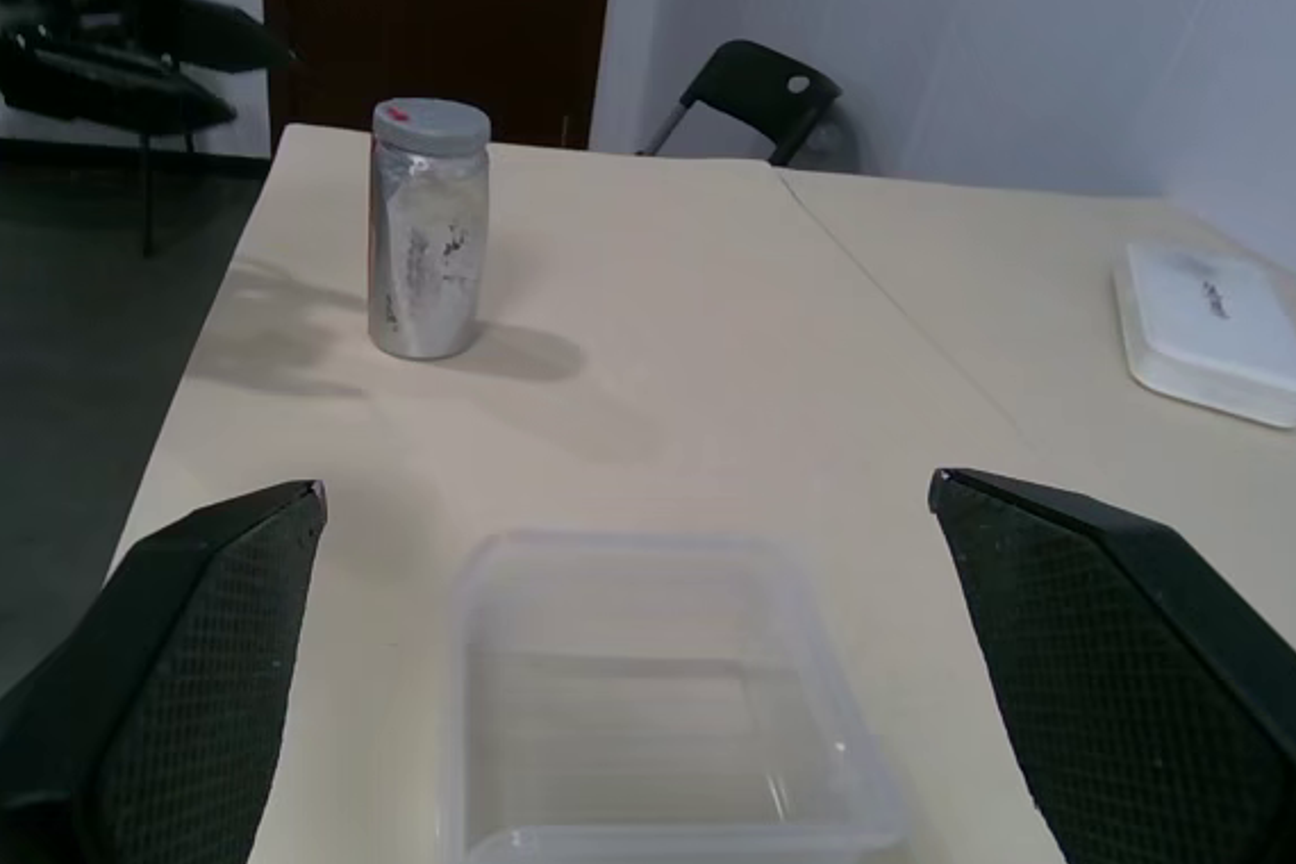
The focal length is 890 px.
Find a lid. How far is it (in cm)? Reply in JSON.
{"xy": [430, 128], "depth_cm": 35.8}
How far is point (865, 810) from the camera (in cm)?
21.6
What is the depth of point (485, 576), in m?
0.27
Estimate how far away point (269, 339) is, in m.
0.41
